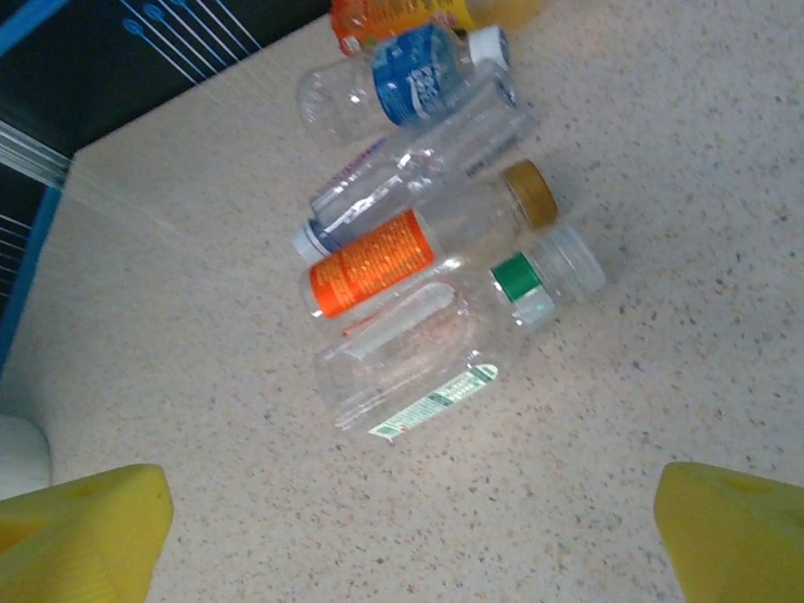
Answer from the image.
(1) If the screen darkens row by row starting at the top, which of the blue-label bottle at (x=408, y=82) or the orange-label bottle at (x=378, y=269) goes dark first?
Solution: the blue-label bottle
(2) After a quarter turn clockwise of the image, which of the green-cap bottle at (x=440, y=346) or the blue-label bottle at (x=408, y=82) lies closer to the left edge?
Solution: the green-cap bottle
